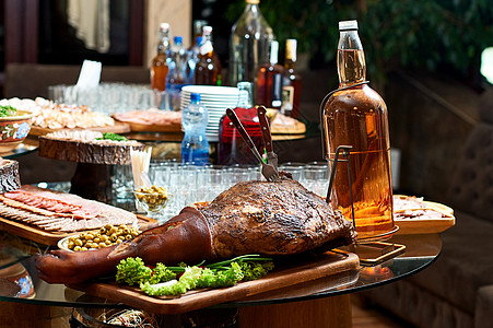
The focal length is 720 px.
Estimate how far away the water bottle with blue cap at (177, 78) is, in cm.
314.1
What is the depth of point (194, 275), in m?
1.241
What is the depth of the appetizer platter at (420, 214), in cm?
180.7
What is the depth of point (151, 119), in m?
2.697
